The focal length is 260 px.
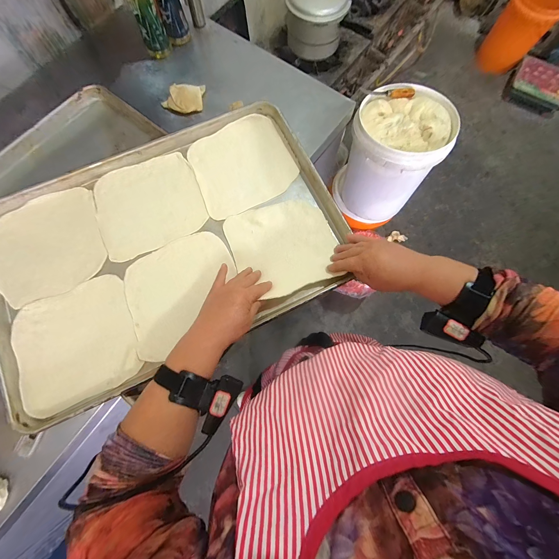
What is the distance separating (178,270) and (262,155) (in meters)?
0.281

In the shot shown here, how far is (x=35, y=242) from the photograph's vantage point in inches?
18.26

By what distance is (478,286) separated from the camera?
12.57 inches

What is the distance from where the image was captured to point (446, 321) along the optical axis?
1.121 feet

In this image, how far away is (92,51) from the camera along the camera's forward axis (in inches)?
30.96

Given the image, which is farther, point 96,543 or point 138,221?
point 138,221

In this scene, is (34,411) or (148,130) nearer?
(34,411)

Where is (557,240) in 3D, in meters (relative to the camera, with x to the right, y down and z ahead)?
(1.445, -0.201, 1.334)

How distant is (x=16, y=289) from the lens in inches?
17.39

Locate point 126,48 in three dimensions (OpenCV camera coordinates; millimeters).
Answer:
(-496, -752, 834)

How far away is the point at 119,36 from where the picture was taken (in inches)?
31.84

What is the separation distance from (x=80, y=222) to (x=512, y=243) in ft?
5.997

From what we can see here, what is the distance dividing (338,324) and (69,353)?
113.1cm

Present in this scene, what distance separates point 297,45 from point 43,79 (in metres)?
1.091

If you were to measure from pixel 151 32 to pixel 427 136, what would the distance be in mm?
843

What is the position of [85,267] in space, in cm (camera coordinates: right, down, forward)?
(-34.4, -2.2, 45.7)

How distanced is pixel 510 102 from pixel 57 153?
251.9 cm

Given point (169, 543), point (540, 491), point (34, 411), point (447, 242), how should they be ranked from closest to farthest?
point (540, 491) < point (169, 543) < point (34, 411) < point (447, 242)

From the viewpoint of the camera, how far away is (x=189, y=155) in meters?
0.509

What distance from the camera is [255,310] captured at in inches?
15.65

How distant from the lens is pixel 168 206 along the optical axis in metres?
0.497

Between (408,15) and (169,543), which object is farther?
(408,15)

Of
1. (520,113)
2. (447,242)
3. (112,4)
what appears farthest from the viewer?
(520,113)
